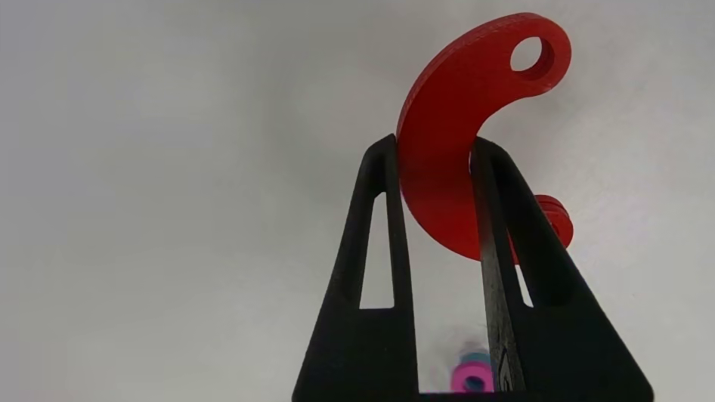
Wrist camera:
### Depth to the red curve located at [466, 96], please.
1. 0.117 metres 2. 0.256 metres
1. 0.117 metres

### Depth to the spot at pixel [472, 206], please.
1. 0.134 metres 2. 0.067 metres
1. 0.134 metres

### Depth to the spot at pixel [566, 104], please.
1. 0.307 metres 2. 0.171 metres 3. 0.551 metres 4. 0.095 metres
2. 0.171 metres

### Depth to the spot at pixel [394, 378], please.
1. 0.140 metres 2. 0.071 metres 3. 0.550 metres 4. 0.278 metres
2. 0.071 metres

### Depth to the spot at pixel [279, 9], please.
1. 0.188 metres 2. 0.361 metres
1. 0.188 metres

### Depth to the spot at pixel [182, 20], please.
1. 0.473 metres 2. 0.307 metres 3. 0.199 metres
3. 0.199 metres

